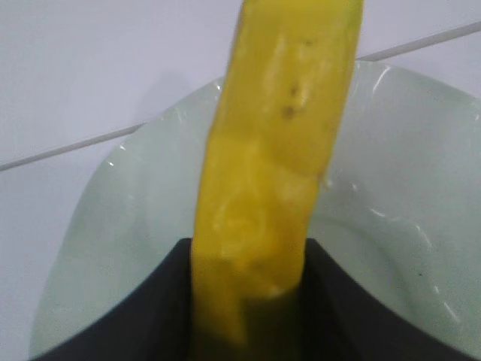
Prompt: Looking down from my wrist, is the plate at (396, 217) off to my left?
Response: no

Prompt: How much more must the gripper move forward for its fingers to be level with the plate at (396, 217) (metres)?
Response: 0.068 metres

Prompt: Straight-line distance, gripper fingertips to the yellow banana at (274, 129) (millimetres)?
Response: 49 millimetres

